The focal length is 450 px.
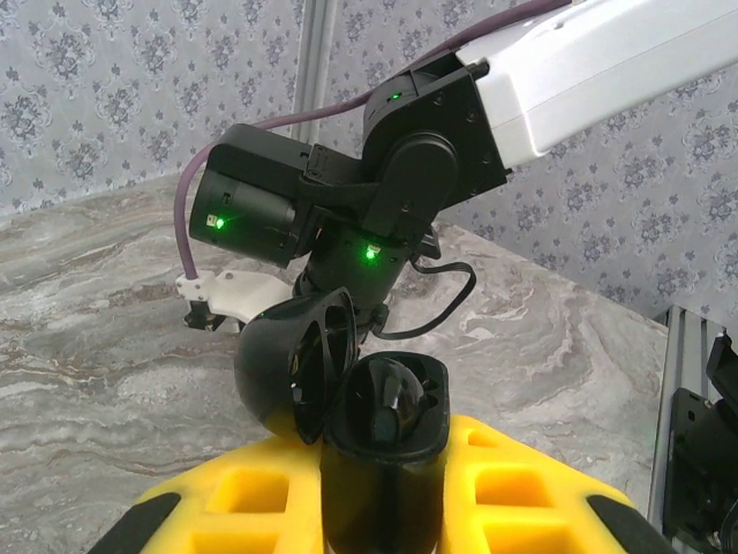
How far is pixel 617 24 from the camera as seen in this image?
0.646 ft

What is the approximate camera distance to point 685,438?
0.445m

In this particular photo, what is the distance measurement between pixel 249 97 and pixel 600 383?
0.700 meters

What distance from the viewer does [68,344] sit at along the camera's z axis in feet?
1.294

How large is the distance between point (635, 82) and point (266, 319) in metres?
0.218

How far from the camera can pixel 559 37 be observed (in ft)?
0.657

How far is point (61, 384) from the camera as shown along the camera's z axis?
1.183 feet

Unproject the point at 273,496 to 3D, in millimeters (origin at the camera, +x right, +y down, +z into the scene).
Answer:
(-15, 32, 66)

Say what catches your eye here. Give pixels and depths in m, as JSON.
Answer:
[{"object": "case lid", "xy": [290, 364], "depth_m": 0.066}, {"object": "black charging case", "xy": [386, 473], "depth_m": 0.063}]

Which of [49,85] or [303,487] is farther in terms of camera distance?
[49,85]

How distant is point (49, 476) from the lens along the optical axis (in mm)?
304

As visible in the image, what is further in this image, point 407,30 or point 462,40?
point 407,30

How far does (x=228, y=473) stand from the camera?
6.5cm

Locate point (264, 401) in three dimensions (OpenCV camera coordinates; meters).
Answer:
(-0.016, 0.018, 0.066)

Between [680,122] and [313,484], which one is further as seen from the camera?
[680,122]

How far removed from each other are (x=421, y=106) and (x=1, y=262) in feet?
1.575

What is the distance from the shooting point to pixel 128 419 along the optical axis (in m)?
0.350

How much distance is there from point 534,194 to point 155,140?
59.6 centimetres
